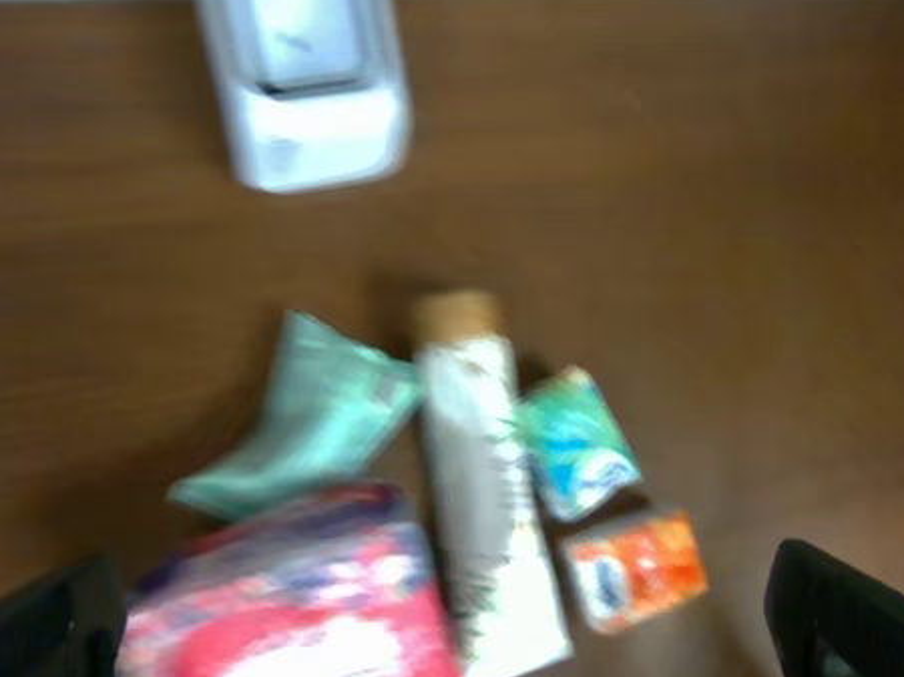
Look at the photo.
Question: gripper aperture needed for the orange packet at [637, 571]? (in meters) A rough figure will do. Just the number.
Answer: 0.06

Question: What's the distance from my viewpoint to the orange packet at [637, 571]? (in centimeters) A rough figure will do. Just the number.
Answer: 38

